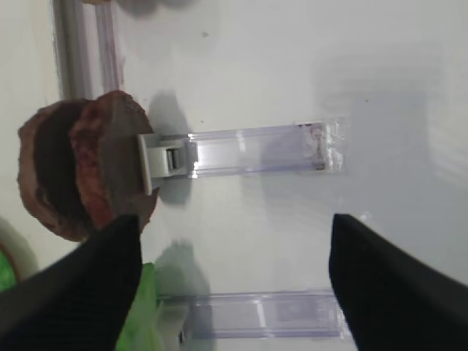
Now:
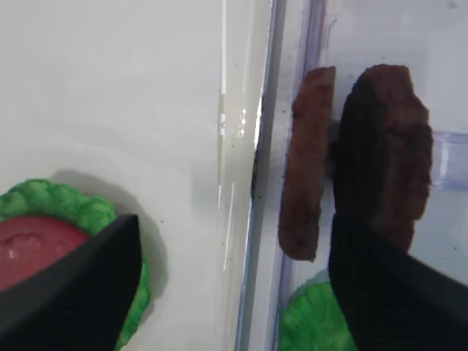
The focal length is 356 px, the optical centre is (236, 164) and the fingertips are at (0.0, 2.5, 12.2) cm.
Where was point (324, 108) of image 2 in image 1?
[33, 128]
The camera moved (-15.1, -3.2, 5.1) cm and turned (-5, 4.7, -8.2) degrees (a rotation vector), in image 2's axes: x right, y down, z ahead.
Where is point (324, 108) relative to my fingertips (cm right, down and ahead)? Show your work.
Match in image 1: (33, 128)
Lens distortion: small
Without the rotation = (33, 128) rotated by (5, -4.7, 8.2) degrees = (-1, 61)
Disparity in x = -1 − 324 = -325 px
Pixels from centre = -1 − 236 = -237 px
Depth = (focal length × move right − pixels from centre × move ahead) ÷ disparity = (356 × (-15.1) − (-237) × 5.1) ÷ (-325) = (-5375.6 − (-1208.7)) ÷ (-325) = -4166.9 ÷ (-325) = 12.8 cm
Right of the camera = (x − centre x) × depth ÷ focal length = (324 − 236) × 12.8 ÷ 356 = 3.2 cm
Down from the camera = (y − centre y) × depth ÷ focal length = (108 − 164) × 12.8 ÷ 356 = -2.0 cm
From the fingertips = (right, down, depth) − fingertips = (3.2, -2.0, 12.8) − (0.0, 2.5, 12.2) = (3.2, -4.5, 0.6) cm
Between the fingers? no
